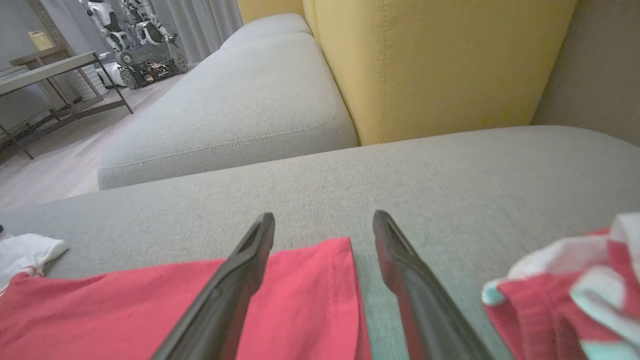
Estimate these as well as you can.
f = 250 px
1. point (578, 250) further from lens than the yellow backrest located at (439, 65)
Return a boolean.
False
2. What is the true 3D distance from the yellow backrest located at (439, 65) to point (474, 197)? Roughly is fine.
9 inches
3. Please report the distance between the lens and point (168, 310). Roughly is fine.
6 inches
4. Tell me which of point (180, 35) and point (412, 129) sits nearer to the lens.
Point (412, 129)
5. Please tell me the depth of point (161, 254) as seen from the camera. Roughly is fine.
8 inches
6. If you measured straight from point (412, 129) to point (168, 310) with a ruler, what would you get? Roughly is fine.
16 inches
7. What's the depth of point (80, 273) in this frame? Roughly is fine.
8 inches
